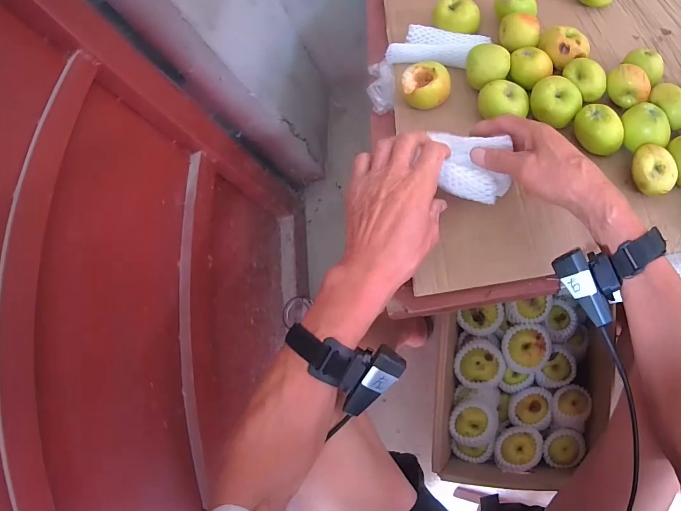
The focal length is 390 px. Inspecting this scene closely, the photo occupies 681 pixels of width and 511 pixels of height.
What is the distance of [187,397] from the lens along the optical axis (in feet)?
1.714

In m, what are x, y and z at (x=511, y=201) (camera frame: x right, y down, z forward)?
(0.189, -0.065, 0.403)

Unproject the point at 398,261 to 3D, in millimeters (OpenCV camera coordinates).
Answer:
(47, 5, 317)

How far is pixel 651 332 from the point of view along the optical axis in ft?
0.740

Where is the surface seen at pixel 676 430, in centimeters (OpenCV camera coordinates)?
(25.6, 13.5, 19.3)

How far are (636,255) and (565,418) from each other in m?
0.419

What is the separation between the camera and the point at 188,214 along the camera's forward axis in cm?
61.8

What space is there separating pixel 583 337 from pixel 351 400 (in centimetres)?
52.0

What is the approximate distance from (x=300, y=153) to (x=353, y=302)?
66.7cm

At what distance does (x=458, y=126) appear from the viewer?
1.513ft

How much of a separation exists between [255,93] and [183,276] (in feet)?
1.274

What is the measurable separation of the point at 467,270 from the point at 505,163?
0.127 meters

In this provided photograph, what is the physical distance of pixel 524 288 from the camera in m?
0.391

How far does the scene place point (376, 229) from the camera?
0.323m

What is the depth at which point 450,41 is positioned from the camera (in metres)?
0.485

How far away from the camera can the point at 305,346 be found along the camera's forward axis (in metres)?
0.314

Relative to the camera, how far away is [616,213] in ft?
0.829

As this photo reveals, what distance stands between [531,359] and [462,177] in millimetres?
362
